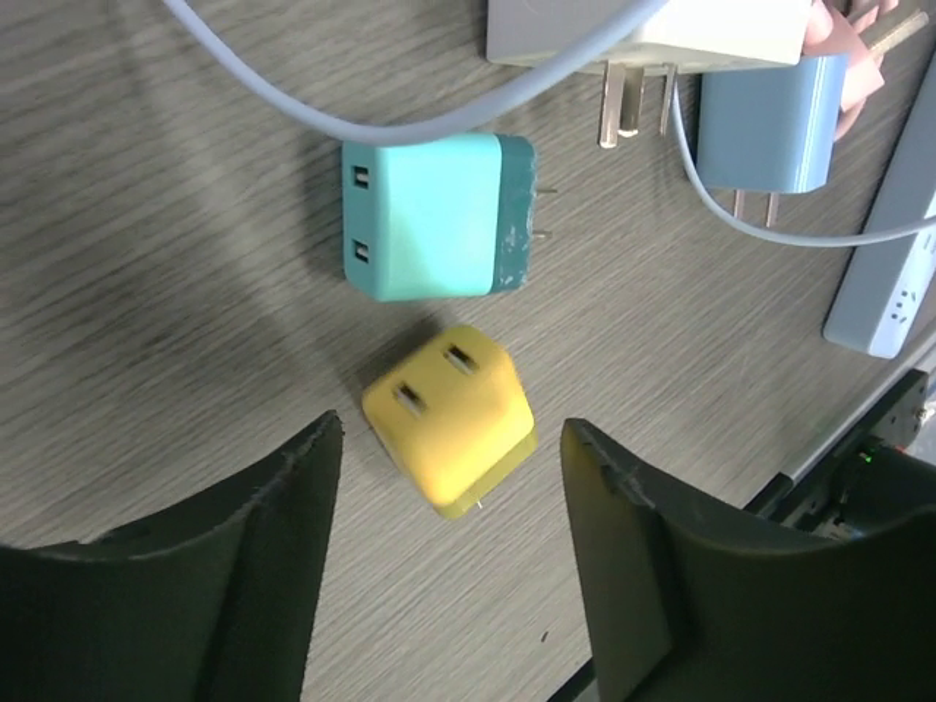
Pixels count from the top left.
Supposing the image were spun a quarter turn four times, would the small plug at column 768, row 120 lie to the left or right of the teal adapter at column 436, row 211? right
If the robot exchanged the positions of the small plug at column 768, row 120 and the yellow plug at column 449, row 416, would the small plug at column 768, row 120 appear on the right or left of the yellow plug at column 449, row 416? left
